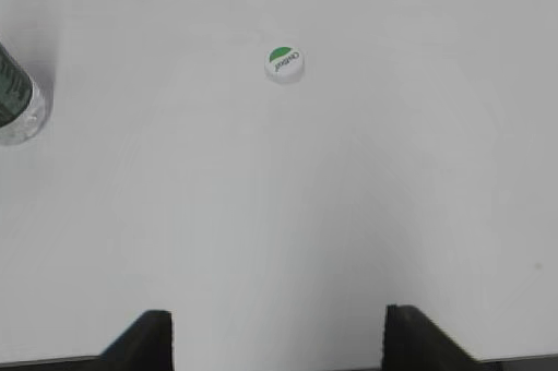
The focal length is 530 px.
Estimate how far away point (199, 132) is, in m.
0.41
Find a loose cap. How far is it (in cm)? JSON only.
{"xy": [284, 66], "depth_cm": 42.4}
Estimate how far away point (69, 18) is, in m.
0.45
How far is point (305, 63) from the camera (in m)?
0.43
